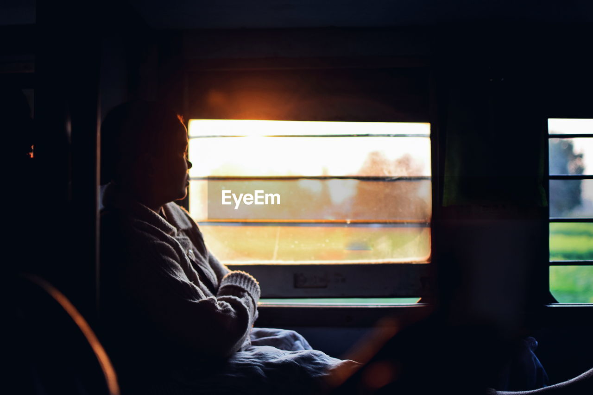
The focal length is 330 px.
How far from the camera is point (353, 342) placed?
2.03 metres

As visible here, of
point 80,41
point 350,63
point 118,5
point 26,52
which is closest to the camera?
point 80,41

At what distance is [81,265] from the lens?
0.59 m

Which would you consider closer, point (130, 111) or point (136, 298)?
point (136, 298)

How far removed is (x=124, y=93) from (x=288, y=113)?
97cm

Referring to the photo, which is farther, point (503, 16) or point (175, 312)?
point (503, 16)

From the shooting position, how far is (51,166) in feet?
1.97

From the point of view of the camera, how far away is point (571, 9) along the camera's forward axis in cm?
180

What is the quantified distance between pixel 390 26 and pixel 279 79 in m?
0.74

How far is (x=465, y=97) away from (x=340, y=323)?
1.54m

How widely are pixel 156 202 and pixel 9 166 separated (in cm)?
45

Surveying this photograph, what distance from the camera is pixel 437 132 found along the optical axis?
2041mm

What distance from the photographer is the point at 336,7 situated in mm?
1763

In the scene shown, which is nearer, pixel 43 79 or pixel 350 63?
pixel 43 79

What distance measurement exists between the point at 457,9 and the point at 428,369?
1816 mm

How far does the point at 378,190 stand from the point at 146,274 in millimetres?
1571

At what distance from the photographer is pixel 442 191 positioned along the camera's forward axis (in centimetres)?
204

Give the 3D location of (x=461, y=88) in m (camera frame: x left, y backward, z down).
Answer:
(-0.98, -1.96, -0.65)

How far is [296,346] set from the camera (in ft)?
4.42

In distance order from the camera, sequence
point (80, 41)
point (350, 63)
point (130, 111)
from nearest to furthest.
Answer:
point (80, 41) → point (130, 111) → point (350, 63)

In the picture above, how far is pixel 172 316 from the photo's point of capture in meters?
0.83

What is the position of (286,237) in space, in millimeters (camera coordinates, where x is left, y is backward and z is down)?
(67, -2139, 258)

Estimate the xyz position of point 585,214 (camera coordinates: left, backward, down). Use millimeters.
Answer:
(-1863, -2129, 107)
